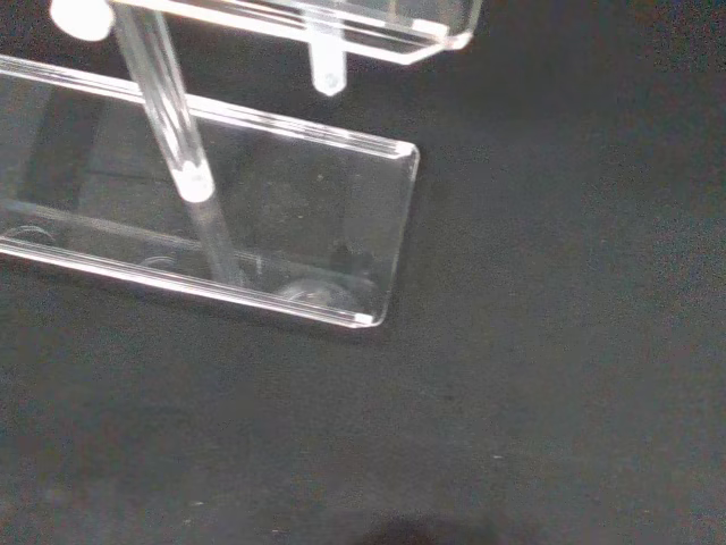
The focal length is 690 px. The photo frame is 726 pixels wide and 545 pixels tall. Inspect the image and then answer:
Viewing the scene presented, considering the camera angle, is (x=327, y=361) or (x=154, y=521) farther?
(x=327, y=361)

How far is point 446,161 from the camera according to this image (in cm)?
34.7

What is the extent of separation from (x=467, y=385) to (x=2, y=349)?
0.662 feet

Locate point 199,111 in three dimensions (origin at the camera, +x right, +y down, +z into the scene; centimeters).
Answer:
(-8.3, -8.0, 34.5)

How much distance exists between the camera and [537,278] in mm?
329

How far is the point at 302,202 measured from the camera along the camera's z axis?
1.089 ft

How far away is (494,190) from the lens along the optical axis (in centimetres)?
34.3

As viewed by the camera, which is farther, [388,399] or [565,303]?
[565,303]

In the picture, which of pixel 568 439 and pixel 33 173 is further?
pixel 33 173

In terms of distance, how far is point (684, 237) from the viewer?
0.341m

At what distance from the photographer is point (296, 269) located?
0.320m

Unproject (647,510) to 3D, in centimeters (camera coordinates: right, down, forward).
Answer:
(11.9, 10.0, 29.5)

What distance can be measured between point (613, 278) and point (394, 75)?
0.151 m

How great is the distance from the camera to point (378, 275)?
322 mm

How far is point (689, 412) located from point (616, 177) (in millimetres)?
118

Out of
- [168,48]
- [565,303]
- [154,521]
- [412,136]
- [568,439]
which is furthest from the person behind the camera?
[412,136]

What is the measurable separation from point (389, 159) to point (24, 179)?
6.78 inches

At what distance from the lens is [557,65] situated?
14.64 inches

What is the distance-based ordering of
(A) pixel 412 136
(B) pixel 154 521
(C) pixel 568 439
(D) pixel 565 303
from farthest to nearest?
(A) pixel 412 136 → (D) pixel 565 303 → (C) pixel 568 439 → (B) pixel 154 521

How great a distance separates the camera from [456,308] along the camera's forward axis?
0.321 metres

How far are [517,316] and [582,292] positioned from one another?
3.4 cm

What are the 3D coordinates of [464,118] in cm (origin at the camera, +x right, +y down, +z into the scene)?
(5.0, -8.0, 35.7)

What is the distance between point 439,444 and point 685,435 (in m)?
0.109
